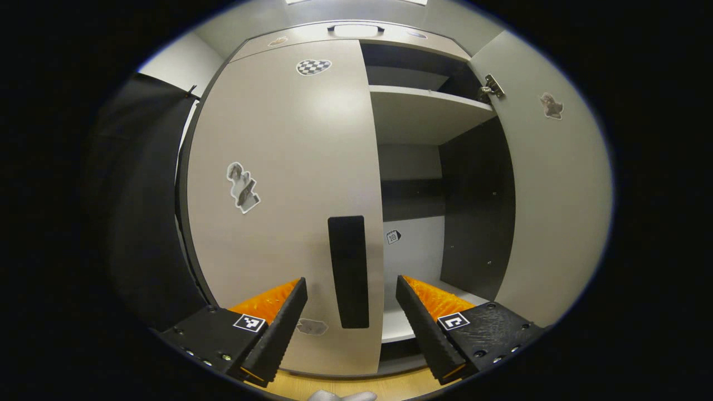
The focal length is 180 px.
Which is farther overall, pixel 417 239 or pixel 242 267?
pixel 417 239

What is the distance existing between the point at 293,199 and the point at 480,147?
36.3 cm

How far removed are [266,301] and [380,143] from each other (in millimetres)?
465

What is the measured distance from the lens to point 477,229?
325 millimetres

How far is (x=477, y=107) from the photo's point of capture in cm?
20.6

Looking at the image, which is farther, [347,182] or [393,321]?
[393,321]

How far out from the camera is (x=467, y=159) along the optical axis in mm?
340

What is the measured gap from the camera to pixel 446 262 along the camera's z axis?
18.16 inches

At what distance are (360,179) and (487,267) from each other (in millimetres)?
346

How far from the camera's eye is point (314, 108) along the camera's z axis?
165mm

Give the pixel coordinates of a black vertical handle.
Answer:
(348,272)

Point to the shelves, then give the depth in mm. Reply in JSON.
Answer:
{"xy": [423, 112], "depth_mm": 257}

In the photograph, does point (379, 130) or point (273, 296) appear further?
point (379, 130)

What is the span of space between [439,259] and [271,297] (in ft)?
1.722

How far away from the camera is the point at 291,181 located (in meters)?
0.164

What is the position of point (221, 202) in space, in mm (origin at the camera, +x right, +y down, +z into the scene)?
(-147, -1, 160)

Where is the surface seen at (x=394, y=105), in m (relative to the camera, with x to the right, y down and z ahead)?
(0.065, -0.178, 0.240)

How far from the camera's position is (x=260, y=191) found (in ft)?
0.533

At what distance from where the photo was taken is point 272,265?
16.4 cm
